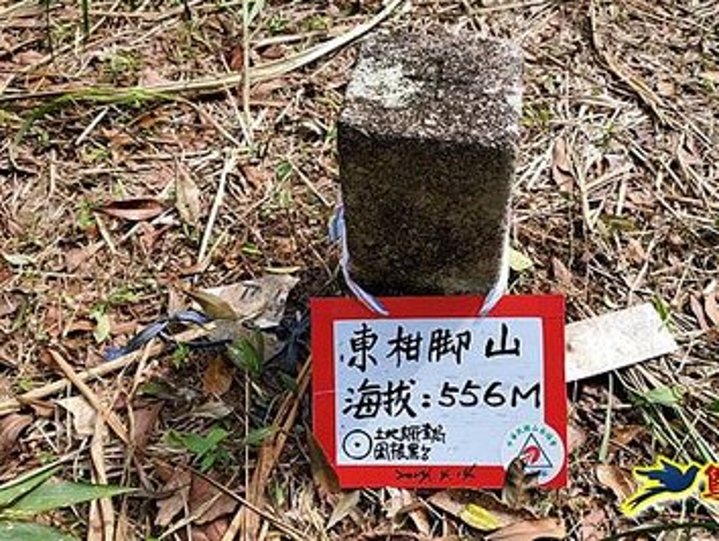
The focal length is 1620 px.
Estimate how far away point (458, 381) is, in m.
1.264
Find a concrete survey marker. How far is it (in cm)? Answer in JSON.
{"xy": [429, 161], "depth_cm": 116.5}
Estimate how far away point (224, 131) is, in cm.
153.2
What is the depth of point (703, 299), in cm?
140.7
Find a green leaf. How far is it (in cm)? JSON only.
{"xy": [59, 497], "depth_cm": 120.2}
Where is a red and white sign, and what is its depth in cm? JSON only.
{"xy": [439, 391], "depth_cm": 126.4}
